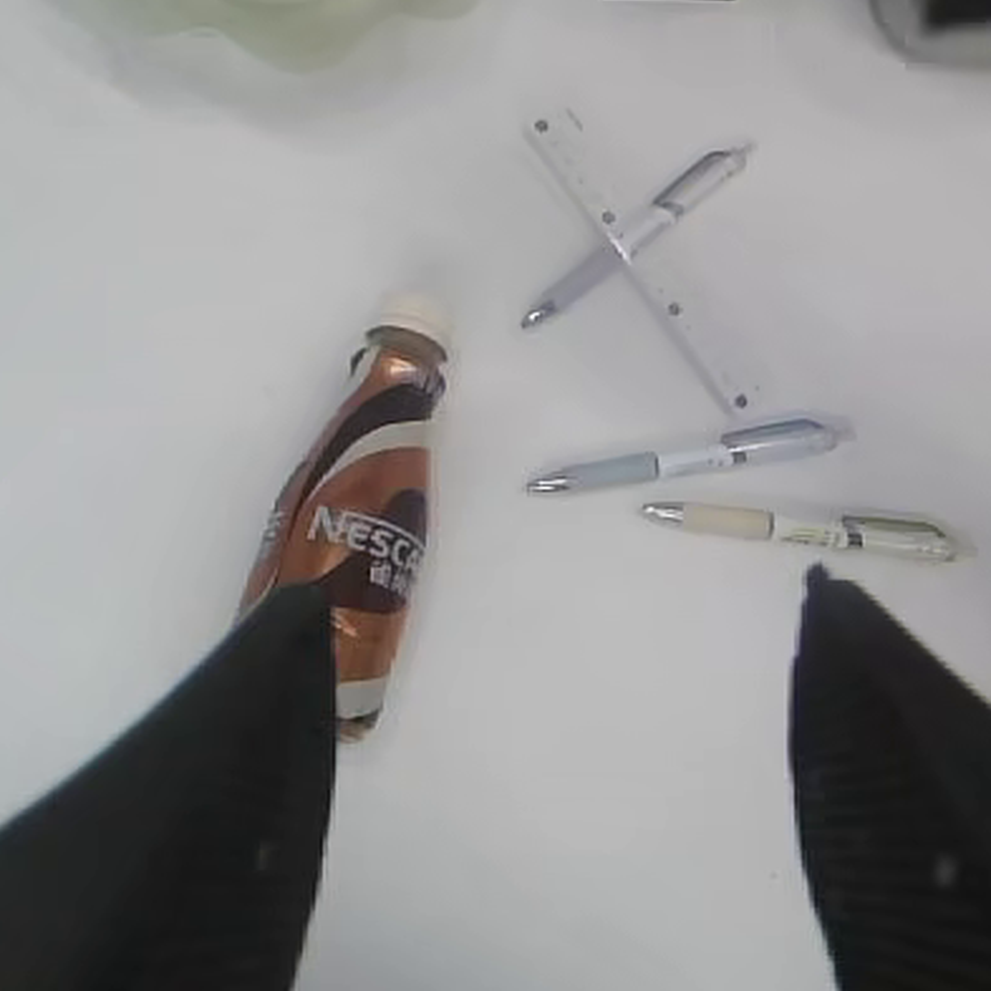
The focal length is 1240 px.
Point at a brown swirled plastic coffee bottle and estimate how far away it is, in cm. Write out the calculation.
Pixel: (349, 523)
Opposite edges: (282, 491), (428, 531)
Size in the image = sqrt((428 - 282)**2 + (531 - 491)**2) = 151 px
Real size ~ 5.4 cm
Distance = focal length * real size / size in the image = 1240 * 5.4 / 151 = 44.3 cm
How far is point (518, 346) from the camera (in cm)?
52.9
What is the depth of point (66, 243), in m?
0.501
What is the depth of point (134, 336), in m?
0.493
